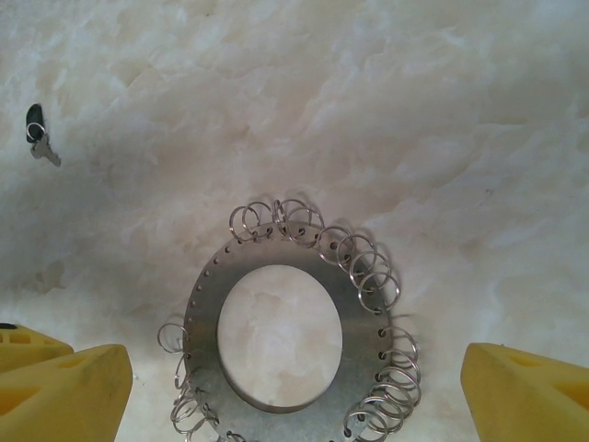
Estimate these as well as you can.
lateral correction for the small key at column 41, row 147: Left
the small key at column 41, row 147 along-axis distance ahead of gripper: 11.4 inches
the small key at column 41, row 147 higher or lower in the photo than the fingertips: Higher
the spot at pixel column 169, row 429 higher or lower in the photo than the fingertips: Lower
